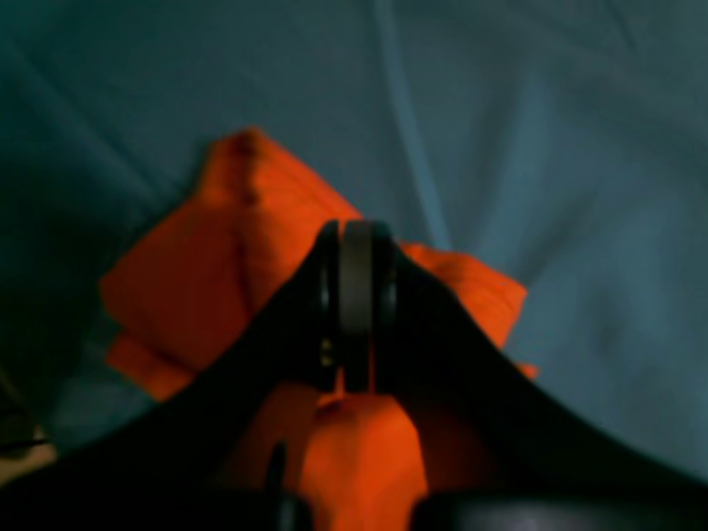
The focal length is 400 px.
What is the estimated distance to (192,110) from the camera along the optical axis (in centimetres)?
28.3

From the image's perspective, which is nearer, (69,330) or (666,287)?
(666,287)

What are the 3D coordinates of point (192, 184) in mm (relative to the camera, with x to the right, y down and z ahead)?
(-107, -54, 271)

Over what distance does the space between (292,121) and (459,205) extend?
0.397 feet

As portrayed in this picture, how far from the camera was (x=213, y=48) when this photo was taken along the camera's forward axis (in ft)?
0.95

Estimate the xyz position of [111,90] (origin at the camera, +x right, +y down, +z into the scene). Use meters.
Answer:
(-0.179, -0.130, 0.303)

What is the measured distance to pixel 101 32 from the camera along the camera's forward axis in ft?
1.04

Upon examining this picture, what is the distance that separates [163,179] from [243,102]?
2.96 inches

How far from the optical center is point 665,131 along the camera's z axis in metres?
0.20

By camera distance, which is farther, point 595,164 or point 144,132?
point 144,132

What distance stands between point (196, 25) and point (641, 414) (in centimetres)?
36.7

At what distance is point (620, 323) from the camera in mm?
195

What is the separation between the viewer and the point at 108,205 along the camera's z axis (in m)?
0.28

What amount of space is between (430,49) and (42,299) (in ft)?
1.00

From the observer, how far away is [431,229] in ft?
0.74

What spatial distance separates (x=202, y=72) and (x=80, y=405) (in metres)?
0.24

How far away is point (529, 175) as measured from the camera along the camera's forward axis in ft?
0.72

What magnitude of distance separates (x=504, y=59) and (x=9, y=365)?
37.7 cm

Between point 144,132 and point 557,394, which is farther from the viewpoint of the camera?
point 144,132

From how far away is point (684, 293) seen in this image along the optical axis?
7.50 inches

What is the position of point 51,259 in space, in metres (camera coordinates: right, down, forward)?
(-0.212, -0.004, 0.287)
